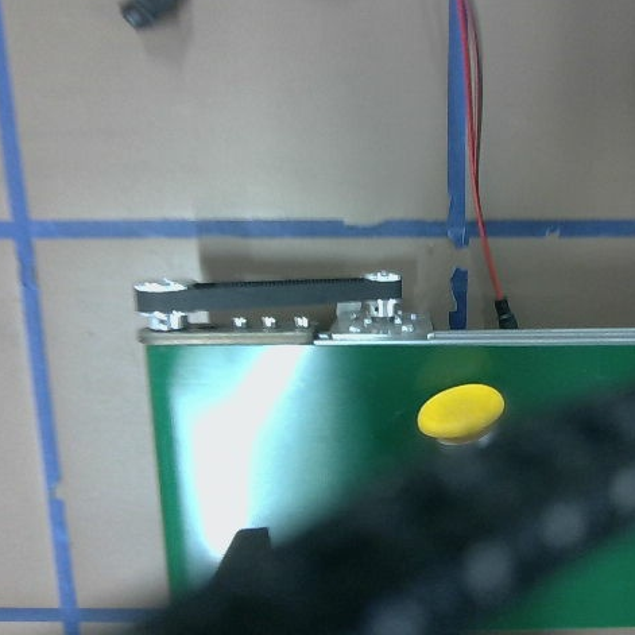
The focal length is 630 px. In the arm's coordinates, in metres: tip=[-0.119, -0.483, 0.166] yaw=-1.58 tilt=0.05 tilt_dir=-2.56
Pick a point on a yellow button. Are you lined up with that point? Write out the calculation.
Yellow button: pixel (461, 413)
Where the gripper would land: (427, 393)
Offset right in the picture ≈ 0.015 m
Offset up in the picture ≈ -0.009 m
Picture right, in the arm's axes = (cos(yaw), sin(yaw)) = (cos(-1.58), sin(-1.58)) = (-0.009, -1.000)
Picture up, in the arm's axes = (-sin(yaw), cos(yaw)) = (1.000, -0.009)
Move = offset right × picture right + offset up × picture up = 0.015 × (-0.009, -1.000) + (-0.009) × (1.000, -0.009) = (-0.009, -0.015) m
New position = tip + move = (-0.119, -0.483) + (-0.009, -0.015) = (-0.128, -0.498) m
Length of the move = √((-0.009)² + (-0.015)²) = 0.017 m
Lined up (within 0.02 m)? 0.017 < 0.02, so yes
